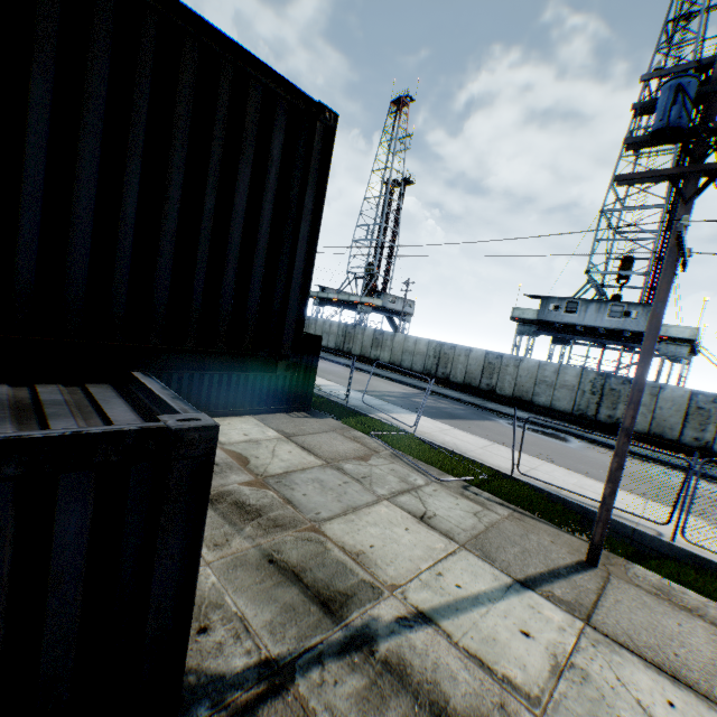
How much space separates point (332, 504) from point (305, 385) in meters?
6.78

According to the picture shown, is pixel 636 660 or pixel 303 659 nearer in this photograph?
pixel 303 659

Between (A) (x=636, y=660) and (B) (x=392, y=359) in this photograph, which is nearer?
(A) (x=636, y=660)

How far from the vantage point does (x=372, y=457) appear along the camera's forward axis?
10391 mm

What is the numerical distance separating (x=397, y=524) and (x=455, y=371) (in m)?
21.5

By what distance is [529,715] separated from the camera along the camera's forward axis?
3.82 meters

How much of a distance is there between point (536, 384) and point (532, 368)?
43.8 inches

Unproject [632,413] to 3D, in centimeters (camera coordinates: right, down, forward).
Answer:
(501, 101, 655)

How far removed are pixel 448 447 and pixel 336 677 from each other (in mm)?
9444

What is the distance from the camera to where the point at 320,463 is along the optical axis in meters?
9.34

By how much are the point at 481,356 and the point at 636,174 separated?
19990 millimetres

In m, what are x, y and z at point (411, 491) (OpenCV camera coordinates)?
(1.29, 3.21, 8.66)

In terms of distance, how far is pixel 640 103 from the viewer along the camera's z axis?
6.66 meters

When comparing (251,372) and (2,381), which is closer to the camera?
(2,381)

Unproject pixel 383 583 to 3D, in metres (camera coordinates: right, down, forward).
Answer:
(0.38, 3.38, 5.40)

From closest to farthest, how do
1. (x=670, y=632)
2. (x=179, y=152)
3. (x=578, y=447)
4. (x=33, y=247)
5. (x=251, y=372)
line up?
(x=33, y=247)
(x=179, y=152)
(x=251, y=372)
(x=670, y=632)
(x=578, y=447)

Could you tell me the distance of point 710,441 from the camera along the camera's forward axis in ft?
57.9

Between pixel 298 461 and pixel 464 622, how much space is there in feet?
17.5

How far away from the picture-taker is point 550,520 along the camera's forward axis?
8.68m

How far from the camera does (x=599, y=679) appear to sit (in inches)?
174

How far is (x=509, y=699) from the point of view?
3.95m

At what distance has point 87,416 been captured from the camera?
2303 mm

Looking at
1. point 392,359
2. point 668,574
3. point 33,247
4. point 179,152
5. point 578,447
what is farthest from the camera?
point 392,359
